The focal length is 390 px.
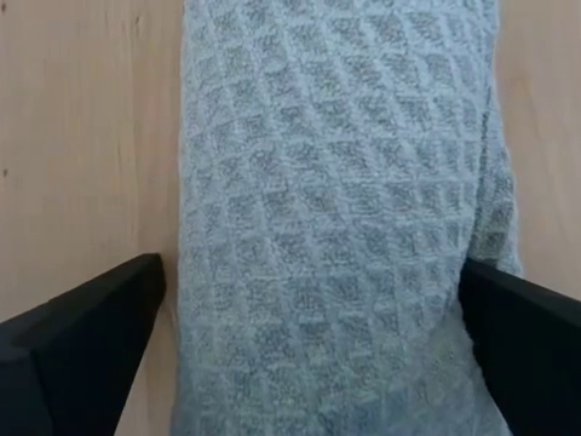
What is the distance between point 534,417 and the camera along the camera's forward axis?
0.253 feet

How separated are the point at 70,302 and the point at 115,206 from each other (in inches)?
1.17

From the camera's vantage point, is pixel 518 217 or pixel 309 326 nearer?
pixel 309 326

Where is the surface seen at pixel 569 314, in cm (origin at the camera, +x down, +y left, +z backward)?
(1.8, -5.1, -7.5)

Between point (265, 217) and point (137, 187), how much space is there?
0.040m

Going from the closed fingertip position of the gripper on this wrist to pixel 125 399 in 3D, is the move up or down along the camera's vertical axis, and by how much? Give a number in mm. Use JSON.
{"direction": "down", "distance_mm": 23}

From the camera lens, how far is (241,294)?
0.076m

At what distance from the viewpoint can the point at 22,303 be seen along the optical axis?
0.092 m

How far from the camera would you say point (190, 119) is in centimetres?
8.4

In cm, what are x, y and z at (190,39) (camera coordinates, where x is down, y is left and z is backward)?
(-3.9, 2.2, -8.4)

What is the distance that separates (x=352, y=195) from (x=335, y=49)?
0.029m

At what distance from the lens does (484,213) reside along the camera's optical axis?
0.327 ft

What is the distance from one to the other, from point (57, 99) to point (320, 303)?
80 millimetres

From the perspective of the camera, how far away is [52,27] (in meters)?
0.094

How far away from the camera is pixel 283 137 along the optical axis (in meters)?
0.076

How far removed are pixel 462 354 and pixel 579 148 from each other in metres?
0.064

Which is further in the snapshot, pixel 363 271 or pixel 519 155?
pixel 519 155

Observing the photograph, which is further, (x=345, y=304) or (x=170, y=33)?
(x=170, y=33)

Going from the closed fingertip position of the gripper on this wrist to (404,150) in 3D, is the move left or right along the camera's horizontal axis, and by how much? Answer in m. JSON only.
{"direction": "right", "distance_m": 0.020}

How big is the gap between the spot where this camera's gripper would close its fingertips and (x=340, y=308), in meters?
0.034

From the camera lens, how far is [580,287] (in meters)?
0.108

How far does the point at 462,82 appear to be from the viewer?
0.293ft

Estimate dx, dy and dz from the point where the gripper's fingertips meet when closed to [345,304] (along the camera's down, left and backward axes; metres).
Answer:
(-0.002, -0.008, 0.033)

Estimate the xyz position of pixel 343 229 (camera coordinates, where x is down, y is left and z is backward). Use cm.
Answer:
(0.2, -1.0, -7.6)
